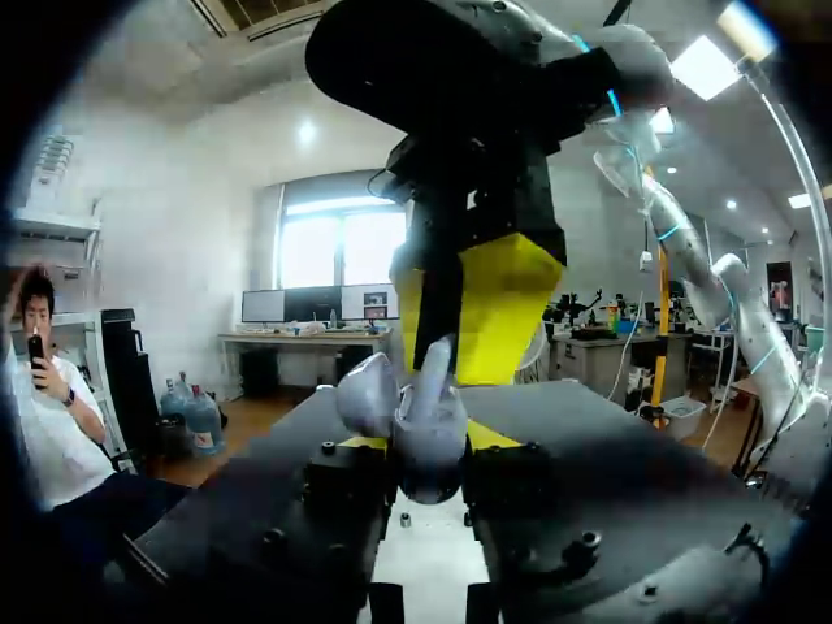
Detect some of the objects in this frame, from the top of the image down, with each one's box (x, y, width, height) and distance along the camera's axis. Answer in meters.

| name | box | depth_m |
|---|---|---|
| computer monitor | [342, 283, 57, 38] | 2.561 |
| computer monitor | [283, 286, 59, 36] | 2.557 |
| computer monitor | [242, 290, 43, 32] | 2.541 |

